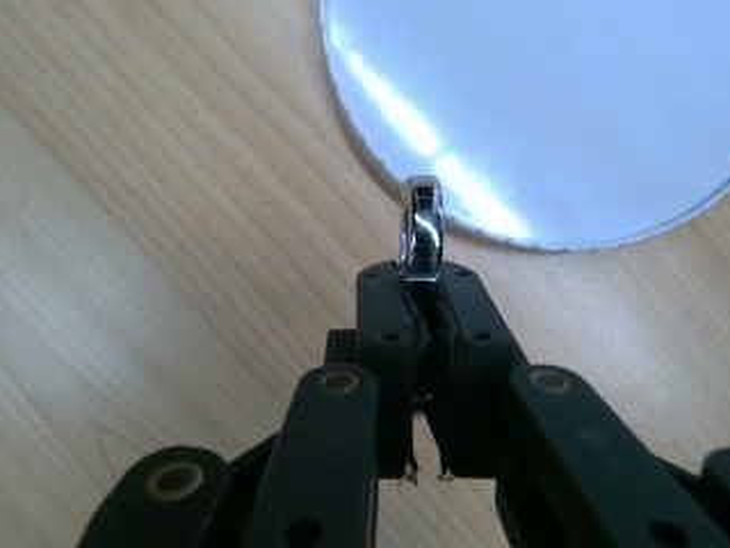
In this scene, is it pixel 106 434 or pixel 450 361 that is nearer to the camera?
pixel 450 361

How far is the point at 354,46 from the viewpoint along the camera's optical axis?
17.1 centimetres

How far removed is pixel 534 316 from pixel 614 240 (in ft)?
0.124

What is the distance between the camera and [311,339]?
0.181 m

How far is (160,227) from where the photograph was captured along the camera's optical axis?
181 mm

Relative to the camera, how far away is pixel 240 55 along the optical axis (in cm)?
18.0

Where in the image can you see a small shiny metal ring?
(420,227)

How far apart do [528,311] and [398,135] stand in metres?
0.079

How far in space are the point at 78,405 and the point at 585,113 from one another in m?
0.211

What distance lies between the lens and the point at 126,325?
7.12 inches

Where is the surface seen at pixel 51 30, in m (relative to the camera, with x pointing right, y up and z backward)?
(-0.114, 0.089, -0.181)

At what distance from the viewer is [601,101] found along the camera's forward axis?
176 mm

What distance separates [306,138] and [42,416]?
140mm

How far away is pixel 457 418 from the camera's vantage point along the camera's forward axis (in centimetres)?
7.9

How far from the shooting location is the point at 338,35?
0.172m

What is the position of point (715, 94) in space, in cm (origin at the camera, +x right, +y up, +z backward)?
(12.7, 6.5, -17.6)

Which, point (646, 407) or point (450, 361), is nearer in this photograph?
point (450, 361)

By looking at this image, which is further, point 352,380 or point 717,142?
point 717,142
